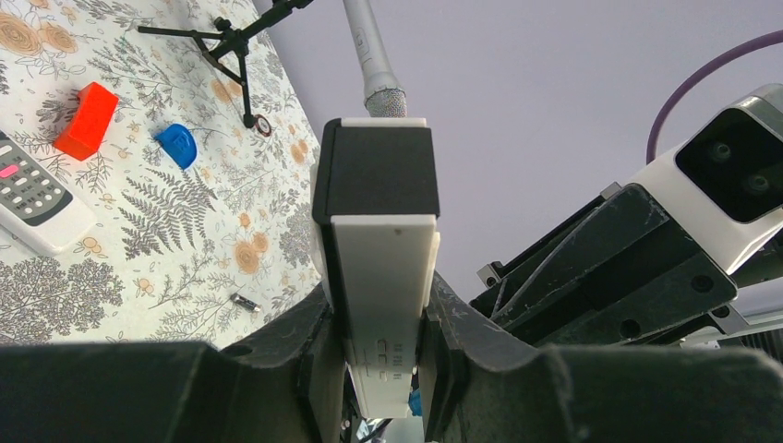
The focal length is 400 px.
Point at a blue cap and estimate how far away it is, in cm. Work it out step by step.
Pixel: (177, 142)
Edge pixels: (168, 154), (192, 135)
Size in pixels = √((192 - 168)² + (154 - 135)²) = 31 px
True size ≈ 3.7 cm
Depth = focal length · true size / size in pixels = 400 · 3.7 / 31 = 47.7 cm
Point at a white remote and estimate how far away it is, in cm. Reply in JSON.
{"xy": [47, 217], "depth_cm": 31.4}
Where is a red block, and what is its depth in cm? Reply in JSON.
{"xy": [79, 138], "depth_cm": 35.2}
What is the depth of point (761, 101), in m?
0.15
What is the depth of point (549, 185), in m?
0.80
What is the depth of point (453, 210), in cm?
85.9
